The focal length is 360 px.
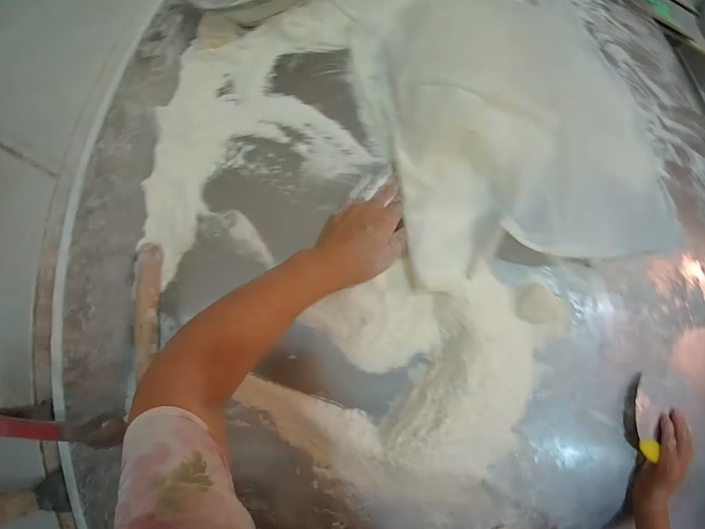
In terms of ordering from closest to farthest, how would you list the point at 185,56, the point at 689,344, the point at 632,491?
the point at 632,491 < the point at 689,344 < the point at 185,56

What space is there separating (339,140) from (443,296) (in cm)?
24.2

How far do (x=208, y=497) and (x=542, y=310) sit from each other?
37.7 cm

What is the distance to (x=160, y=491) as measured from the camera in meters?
0.161

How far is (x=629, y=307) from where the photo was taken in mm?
352

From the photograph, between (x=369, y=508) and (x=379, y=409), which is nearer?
(x=369, y=508)

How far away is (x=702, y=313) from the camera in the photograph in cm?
32.7

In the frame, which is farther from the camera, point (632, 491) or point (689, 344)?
point (689, 344)

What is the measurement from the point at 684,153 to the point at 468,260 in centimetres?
46.1

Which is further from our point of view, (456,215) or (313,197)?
(313,197)

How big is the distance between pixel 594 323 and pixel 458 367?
0.186 meters

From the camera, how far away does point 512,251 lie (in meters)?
0.375

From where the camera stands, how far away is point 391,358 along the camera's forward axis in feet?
1.260

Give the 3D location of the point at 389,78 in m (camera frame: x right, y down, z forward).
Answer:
(0.045, -0.258, 0.446)

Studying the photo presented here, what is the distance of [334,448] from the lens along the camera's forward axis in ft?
1.202

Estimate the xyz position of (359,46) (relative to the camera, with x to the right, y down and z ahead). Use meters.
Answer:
(0.002, -0.332, 0.473)

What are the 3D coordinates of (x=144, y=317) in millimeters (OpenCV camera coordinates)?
(-273, 63, 407)

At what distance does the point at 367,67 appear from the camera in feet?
1.518

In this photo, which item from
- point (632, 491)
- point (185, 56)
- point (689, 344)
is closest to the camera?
point (632, 491)

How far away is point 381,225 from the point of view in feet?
1.312

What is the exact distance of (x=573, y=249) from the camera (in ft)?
1.207

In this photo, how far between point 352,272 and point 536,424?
0.271 m

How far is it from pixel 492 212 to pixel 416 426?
9.83 inches
